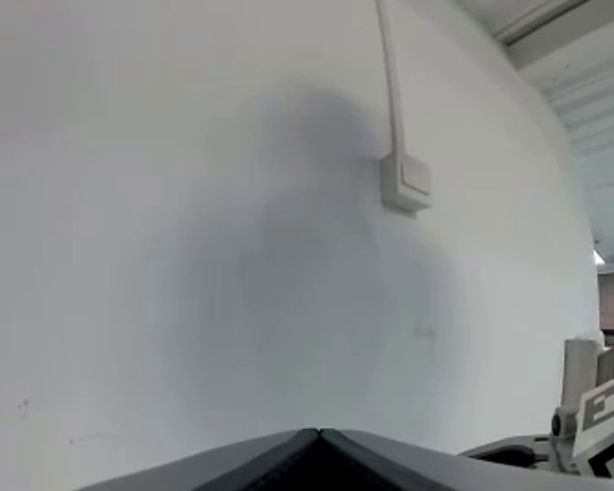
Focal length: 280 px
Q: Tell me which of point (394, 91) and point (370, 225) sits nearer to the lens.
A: point (370, 225)
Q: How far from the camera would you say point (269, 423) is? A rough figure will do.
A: 30 cm
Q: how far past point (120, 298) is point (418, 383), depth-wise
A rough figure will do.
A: 15 cm
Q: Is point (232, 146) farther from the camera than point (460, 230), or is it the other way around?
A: point (460, 230)
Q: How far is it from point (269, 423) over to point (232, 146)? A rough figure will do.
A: 37 cm
